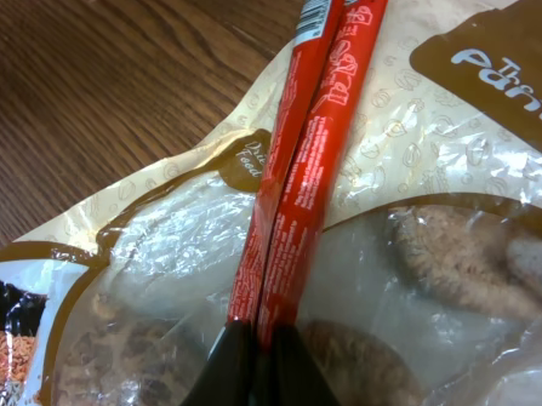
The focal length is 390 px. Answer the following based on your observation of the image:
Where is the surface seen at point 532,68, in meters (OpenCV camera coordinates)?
(0.072, -0.037, 0.107)

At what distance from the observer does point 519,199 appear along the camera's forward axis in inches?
3.55

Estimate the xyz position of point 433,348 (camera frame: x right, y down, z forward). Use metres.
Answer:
(0.038, 0.034, 0.092)

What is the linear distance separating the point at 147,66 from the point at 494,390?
15.5 cm

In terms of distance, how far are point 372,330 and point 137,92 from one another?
0.12 m

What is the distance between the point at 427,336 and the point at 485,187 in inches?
1.49

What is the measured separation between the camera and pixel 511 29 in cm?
11.6

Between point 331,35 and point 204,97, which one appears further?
point 204,97

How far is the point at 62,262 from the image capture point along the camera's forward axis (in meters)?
0.12

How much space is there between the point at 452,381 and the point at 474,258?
2.9 centimetres

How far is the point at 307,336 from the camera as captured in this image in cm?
9.9

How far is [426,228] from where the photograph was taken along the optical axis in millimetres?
97

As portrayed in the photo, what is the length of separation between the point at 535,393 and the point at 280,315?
5.8 centimetres

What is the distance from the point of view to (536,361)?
0.287 feet

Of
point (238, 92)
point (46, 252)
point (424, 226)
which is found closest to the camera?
point (424, 226)

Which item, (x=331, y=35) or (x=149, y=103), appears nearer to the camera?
(x=331, y=35)

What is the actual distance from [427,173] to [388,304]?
0.111 feet

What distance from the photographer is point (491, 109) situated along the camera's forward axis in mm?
99

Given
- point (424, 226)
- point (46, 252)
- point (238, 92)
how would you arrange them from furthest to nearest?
point (238, 92)
point (46, 252)
point (424, 226)

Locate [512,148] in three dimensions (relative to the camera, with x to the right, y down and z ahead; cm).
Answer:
(5.8, -1.3, 9.4)

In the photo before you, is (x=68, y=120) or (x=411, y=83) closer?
(x=411, y=83)

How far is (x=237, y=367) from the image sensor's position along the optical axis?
7.1 centimetres

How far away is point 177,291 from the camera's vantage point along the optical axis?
4.31 inches
